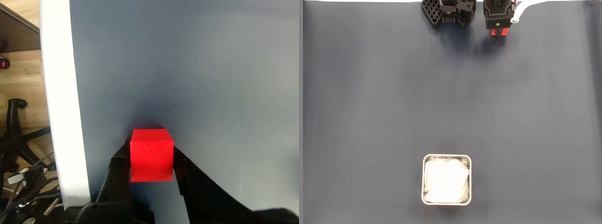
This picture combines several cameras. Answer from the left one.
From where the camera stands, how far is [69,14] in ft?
0.46

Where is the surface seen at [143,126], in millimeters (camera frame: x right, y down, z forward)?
(-4, 20, 154)

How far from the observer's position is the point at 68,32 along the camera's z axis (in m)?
0.14

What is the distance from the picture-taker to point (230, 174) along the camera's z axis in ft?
0.52

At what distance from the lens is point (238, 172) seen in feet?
0.52

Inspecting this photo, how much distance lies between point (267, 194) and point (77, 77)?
1.028 feet

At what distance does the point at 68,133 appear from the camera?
0.509 feet

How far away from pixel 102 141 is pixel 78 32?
0.14 m

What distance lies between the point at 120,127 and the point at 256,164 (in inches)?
7.76

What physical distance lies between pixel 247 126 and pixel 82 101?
8.71 inches

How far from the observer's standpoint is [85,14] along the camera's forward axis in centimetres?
14.0

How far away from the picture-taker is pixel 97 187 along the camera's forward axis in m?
0.16

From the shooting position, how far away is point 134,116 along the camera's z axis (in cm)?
15.2

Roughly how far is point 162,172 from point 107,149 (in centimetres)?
8.4

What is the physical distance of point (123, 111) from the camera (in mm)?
152

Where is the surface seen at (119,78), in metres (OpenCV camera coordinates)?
(-0.034, -0.043, 0.147)

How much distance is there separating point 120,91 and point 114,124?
0.04 m

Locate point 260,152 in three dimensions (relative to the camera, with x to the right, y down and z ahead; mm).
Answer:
(157, 56, 157)
